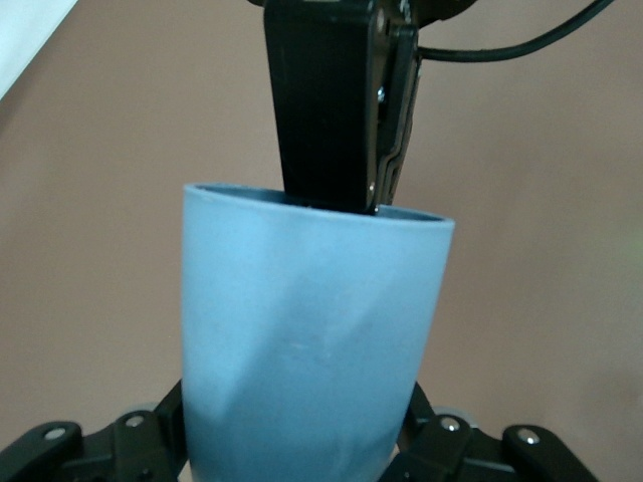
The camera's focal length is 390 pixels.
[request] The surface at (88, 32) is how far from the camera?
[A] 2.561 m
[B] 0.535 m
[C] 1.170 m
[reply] B
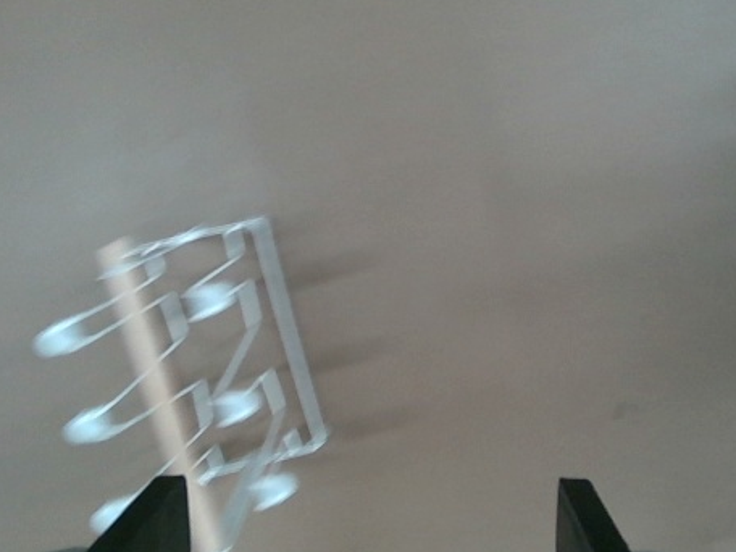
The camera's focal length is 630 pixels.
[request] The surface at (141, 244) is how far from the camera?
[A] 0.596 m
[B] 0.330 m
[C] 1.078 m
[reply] A
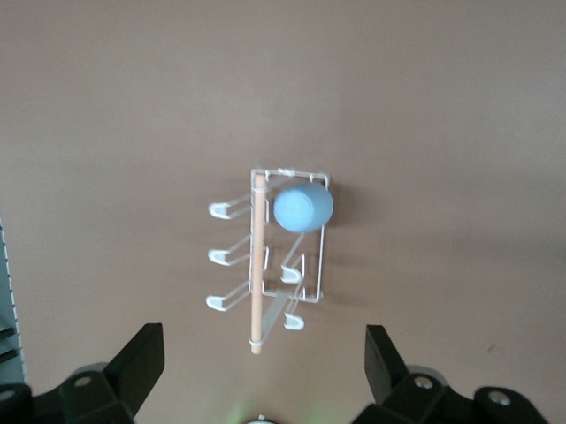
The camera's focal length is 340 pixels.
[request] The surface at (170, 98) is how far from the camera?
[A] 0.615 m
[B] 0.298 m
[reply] A
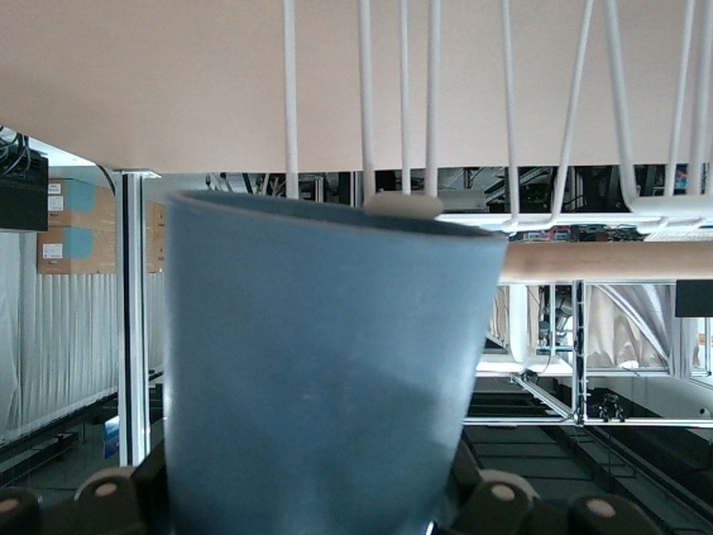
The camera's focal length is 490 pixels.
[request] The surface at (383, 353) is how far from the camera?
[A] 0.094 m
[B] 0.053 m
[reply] A
